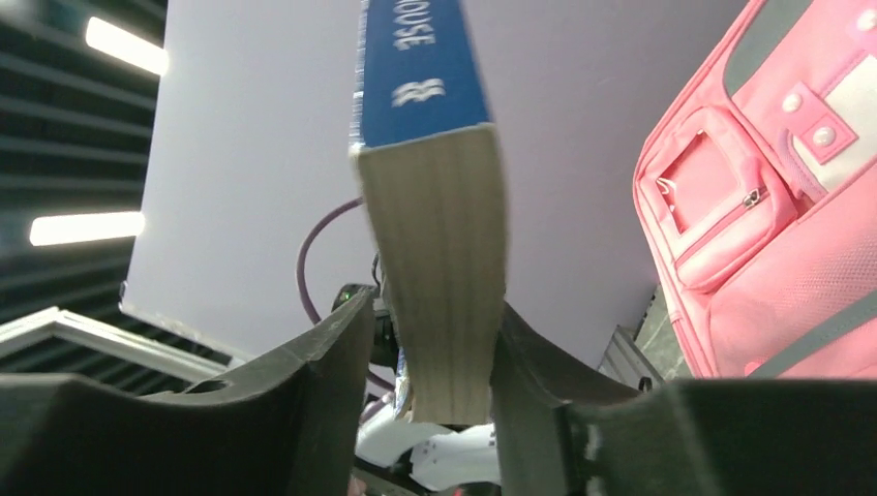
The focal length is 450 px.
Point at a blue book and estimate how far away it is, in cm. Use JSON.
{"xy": [424, 145], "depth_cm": 8.5}
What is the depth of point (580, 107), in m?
0.665
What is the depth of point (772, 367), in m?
0.269
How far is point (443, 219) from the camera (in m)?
0.094
